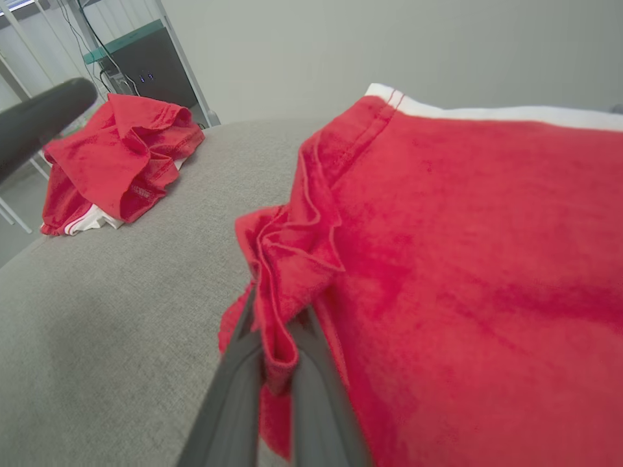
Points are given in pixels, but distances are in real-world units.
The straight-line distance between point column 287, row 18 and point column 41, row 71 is 2.38 m.
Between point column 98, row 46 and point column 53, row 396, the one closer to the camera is point column 53, row 396.
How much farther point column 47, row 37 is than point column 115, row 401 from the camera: 1.88 m.
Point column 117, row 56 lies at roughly 1.52 m from the camera.
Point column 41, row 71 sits 2.04 m from the camera.
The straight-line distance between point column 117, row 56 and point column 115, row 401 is 1.89 m.
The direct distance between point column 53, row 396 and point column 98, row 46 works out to 1.85 m.
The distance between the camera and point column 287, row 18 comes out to 0.69 m.
